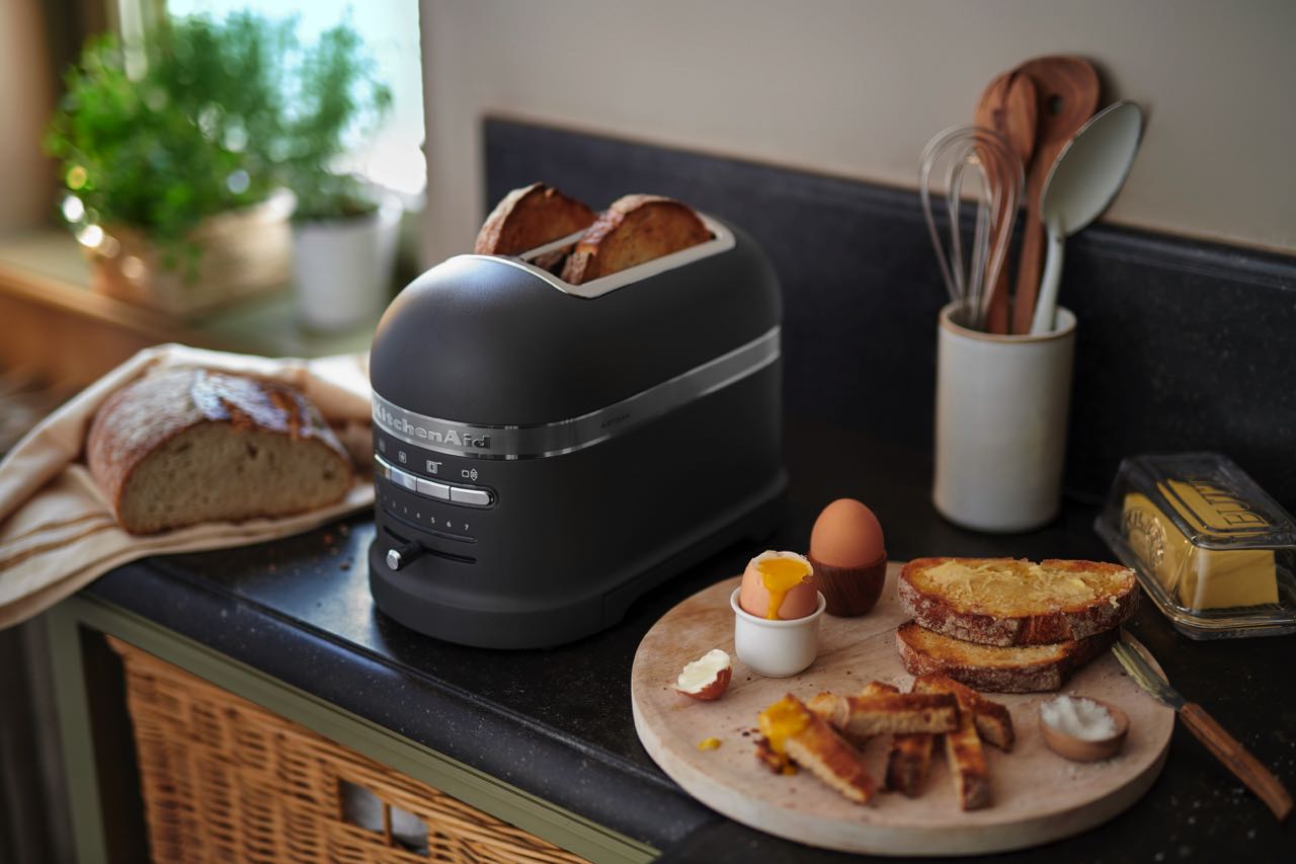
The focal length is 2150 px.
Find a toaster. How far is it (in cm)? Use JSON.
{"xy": [572, 436], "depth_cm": 127.1}
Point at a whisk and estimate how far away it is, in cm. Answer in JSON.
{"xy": [988, 212], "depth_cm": 145.9}
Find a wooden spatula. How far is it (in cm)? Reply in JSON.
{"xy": [1051, 137], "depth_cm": 143.5}
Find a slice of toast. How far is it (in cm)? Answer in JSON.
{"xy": [1018, 597], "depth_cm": 127.3}
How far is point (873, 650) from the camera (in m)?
1.283
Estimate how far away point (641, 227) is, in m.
1.352
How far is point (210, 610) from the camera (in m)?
1.389
